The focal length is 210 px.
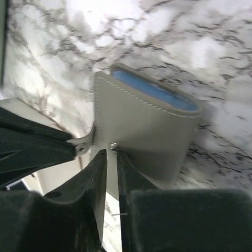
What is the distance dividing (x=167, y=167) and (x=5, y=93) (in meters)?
0.494

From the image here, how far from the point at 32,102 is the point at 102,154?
0.886ft

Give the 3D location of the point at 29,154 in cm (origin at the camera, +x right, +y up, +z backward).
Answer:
(-6.6, -1.9, -13.7)

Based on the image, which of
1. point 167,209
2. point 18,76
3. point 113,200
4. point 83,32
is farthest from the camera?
point 18,76

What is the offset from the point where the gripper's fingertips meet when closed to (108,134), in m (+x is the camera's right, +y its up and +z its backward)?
(-0.003, 0.014, 0.000)

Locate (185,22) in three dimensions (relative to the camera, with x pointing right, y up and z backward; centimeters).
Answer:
(3.2, 5.5, -11.1)

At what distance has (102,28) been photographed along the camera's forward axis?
15.9cm

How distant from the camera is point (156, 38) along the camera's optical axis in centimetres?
12.7

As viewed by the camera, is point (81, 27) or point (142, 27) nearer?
point (142, 27)

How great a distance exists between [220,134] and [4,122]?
5.19 inches

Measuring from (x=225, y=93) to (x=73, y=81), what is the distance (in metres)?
0.159

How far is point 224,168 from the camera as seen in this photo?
12.3cm

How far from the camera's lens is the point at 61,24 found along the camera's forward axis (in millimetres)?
200

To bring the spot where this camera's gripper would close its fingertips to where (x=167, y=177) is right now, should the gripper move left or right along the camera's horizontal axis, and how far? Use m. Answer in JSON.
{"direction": "right", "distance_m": 0.037}

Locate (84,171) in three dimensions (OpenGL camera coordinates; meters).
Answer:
(-0.021, -0.022, -0.101)

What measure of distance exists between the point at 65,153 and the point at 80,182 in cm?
6.4

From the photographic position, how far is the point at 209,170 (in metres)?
0.131

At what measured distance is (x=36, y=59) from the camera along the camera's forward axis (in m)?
0.275

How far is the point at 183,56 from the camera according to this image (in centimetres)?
11.8

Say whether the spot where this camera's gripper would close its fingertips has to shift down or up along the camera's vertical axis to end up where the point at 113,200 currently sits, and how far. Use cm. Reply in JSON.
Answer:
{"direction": "down", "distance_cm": 6.9}

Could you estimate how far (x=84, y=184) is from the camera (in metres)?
0.085

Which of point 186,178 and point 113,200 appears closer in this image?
point 186,178

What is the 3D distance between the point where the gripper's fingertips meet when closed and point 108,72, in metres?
0.069

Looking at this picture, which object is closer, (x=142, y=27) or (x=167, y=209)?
(x=167, y=209)

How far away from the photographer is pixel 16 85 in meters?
0.388

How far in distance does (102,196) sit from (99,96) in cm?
6.4

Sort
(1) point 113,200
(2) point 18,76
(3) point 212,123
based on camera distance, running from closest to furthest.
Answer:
(3) point 212,123 < (1) point 113,200 < (2) point 18,76
